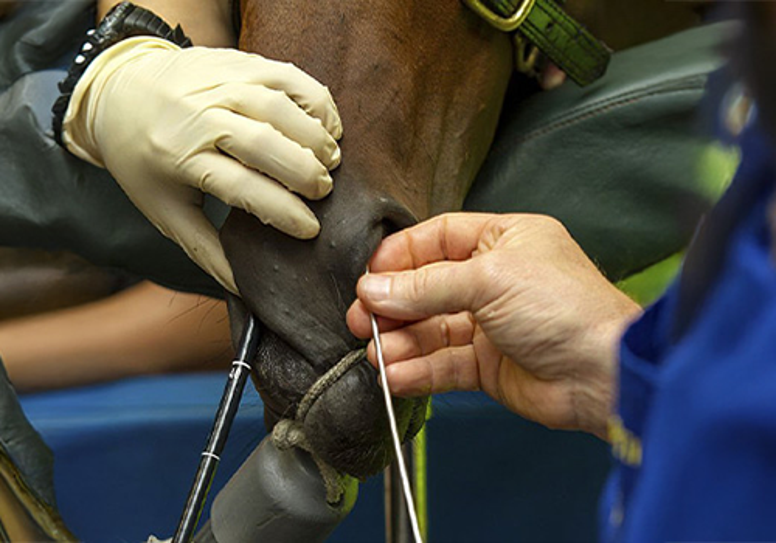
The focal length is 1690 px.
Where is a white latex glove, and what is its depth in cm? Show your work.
Pixel: (205, 137)
Edges: (72, 100), (329, 177)
Span in the image = √((329 − 72)² + (177 − 100)²) = 268 px
Real span ≈ 17.5 cm
Depth = focal length × real span / span in the image = 1690 × 17.5 / 268 = 110.4 cm
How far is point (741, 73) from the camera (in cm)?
67.6
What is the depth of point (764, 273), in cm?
67.0
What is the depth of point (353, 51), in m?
1.102
